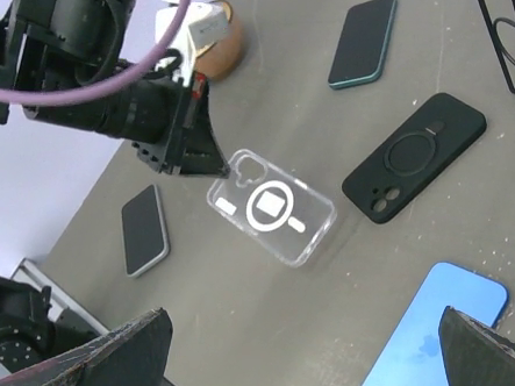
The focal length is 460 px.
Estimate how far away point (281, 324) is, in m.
0.466
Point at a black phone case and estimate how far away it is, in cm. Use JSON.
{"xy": [444, 126], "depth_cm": 45.9}
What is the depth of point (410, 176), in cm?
45.4
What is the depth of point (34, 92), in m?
0.327
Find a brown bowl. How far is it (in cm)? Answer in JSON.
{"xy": [216, 61], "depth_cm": 67.9}
